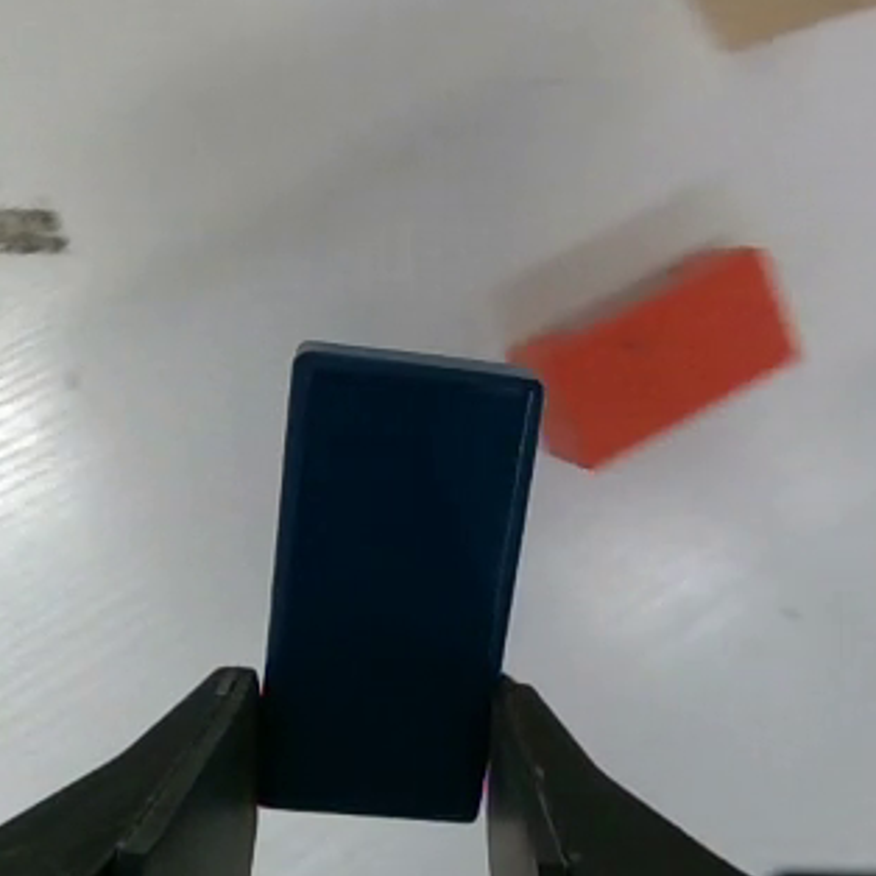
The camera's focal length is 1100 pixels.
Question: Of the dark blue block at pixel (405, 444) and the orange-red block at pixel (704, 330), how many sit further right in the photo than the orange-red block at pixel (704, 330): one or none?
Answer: none

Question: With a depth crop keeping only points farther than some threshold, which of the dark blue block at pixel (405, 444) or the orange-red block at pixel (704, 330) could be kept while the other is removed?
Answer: the orange-red block

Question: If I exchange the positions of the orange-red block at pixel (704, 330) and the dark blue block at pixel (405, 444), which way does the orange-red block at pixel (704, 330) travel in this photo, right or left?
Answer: left

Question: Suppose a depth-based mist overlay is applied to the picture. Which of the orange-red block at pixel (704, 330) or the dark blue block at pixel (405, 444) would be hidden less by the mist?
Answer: the dark blue block

